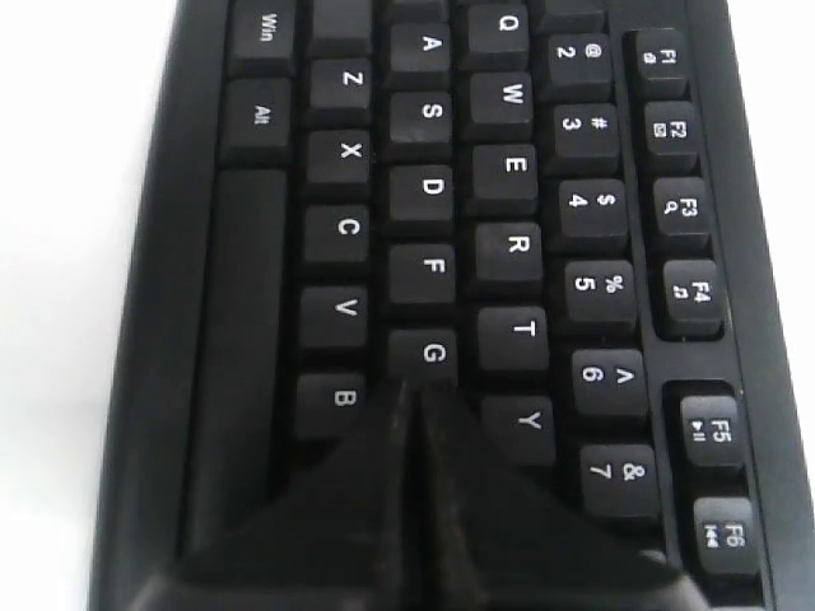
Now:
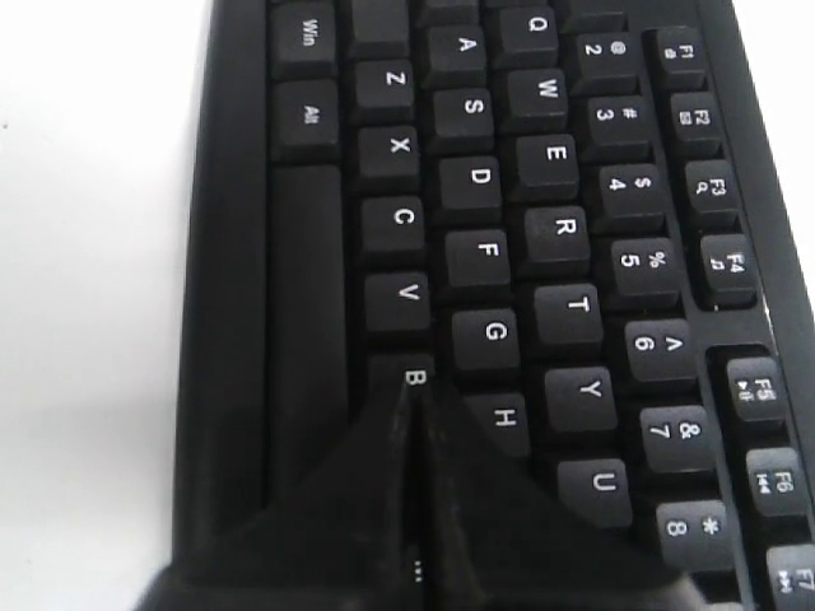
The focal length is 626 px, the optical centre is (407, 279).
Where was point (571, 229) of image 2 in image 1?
[524, 247]
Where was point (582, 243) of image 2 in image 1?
[535, 263]
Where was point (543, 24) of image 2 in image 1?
[514, 23]
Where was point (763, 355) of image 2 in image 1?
[724, 393]
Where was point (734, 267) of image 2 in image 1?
[698, 296]
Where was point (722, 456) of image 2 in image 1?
[670, 500]
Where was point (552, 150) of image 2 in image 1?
[511, 161]
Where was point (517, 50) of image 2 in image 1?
[484, 51]
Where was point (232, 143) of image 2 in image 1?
[180, 142]
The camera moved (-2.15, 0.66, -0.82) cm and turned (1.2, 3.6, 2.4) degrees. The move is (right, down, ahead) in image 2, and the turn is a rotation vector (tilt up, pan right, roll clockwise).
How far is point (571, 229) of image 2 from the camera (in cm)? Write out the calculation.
In image 1: (524, 247)
Lens distortion: small
With the camera's turn undone = (524, 247) rotated by (-1.2, -3.6, -2.4) degrees = (482, 256)
Parallax in x = 482 − 571 = -89 px
Pixels from centre = 482 − 407 = 75 px
Depth = (focal length × move right − pixels from centre × move ahead) / parallax = (626 × (-2.15) − 75 × (-0.82)) / (-89) = (-1345.9 − (-61.5)) / (-89) = -1284.4 / (-89) = 14.4 cm
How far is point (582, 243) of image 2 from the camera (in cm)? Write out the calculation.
In image 1: (535, 263)
Lens distortion: small
With the camera's turn undone = (535, 263) rotated by (-1.2, -3.6, -2.4) degrees = (494, 272)
Parallax in x = 494 − 582 = -88 px
Pixels from centre = 494 − 407 = 87 px
Depth = (focal length × move right − pixels from centre × move ahead) / parallax = (626 × (-2.15) − 87 × (-0.82)) / (-88) = (-1345.9 − (-71.34)) / (-88) = -1274.56 / (-88) = 14.5 cm
